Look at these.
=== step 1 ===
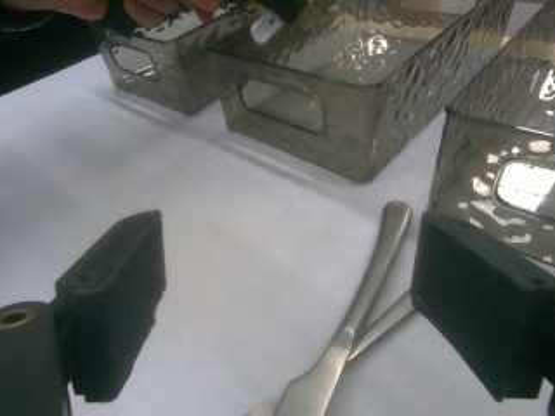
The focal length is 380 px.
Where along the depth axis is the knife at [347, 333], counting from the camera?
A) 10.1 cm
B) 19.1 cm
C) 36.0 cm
B) 19.1 cm
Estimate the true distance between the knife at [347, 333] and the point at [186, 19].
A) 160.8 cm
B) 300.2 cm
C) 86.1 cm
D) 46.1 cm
D) 46.1 cm
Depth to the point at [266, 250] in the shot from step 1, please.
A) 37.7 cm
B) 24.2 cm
B) 24.2 cm
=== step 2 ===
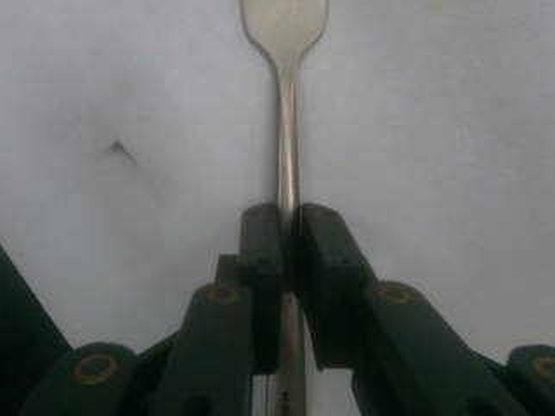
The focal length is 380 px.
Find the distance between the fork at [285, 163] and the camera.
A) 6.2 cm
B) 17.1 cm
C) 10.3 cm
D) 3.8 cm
C) 10.3 cm
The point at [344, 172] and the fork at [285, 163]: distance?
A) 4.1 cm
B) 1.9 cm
B) 1.9 cm
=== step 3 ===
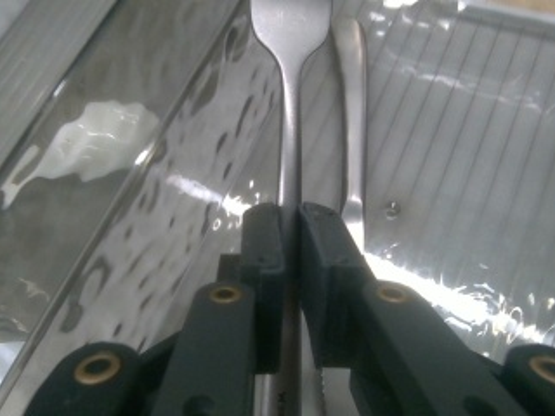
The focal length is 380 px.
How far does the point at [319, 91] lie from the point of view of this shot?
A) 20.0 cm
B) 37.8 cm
A) 20.0 cm
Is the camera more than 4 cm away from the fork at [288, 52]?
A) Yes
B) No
A) Yes
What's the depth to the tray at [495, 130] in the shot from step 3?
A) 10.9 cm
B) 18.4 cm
B) 18.4 cm
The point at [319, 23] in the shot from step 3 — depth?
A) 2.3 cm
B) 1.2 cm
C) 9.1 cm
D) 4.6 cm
C) 9.1 cm
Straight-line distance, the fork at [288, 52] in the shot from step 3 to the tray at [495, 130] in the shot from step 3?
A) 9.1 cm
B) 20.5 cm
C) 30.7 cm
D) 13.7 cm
D) 13.7 cm
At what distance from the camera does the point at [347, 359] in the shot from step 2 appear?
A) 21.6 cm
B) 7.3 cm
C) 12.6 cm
B) 7.3 cm
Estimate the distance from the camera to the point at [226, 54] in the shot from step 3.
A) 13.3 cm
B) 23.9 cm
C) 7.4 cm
A) 13.3 cm
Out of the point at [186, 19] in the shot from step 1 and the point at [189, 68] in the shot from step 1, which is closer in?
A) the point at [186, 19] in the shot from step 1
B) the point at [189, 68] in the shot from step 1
B) the point at [189, 68] in the shot from step 1
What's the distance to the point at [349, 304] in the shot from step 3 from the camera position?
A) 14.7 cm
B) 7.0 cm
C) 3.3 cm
B) 7.0 cm
